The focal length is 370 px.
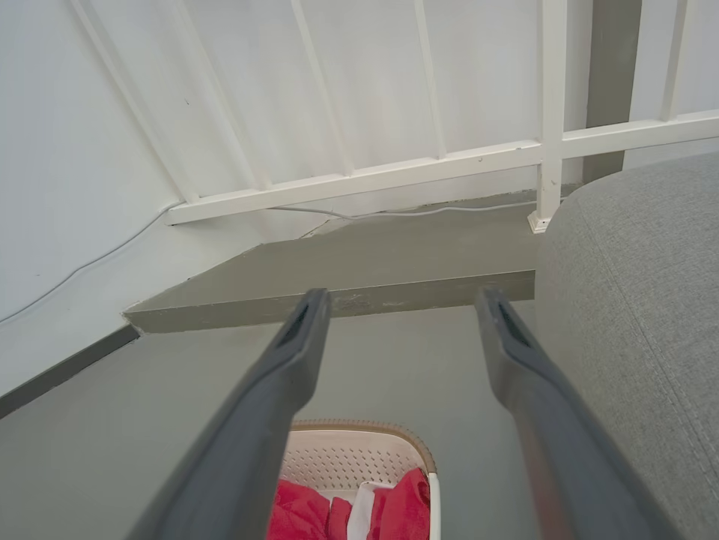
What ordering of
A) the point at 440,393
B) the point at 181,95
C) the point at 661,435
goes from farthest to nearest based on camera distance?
the point at 181,95
the point at 440,393
the point at 661,435

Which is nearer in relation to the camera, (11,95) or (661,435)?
(661,435)

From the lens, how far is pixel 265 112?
0.930m

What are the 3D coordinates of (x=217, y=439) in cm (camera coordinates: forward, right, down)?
(6.6, -2.4, 3.0)

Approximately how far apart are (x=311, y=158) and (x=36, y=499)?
887mm

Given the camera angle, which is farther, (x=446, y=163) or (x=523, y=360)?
(x=446, y=163)

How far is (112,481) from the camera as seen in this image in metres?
0.629

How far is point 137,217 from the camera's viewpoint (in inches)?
33.93

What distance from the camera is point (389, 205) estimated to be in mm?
981

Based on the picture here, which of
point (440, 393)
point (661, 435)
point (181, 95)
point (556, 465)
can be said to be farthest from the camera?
point (181, 95)

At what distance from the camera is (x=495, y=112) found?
0.835 meters

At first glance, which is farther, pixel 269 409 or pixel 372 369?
pixel 372 369

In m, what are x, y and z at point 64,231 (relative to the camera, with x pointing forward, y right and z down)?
(0.801, -0.612, -0.080)

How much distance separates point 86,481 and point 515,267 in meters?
0.837

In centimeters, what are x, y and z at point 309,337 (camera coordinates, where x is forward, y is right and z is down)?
(8.9, -1.2, 1.6)

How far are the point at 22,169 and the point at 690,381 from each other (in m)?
1.020

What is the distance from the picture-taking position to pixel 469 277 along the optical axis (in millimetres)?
673

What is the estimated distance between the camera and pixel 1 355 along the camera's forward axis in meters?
0.826

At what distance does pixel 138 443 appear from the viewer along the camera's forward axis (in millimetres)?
681

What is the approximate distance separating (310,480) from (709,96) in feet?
3.031

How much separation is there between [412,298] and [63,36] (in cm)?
81.1

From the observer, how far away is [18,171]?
2.385 ft

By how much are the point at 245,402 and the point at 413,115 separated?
36.23 inches
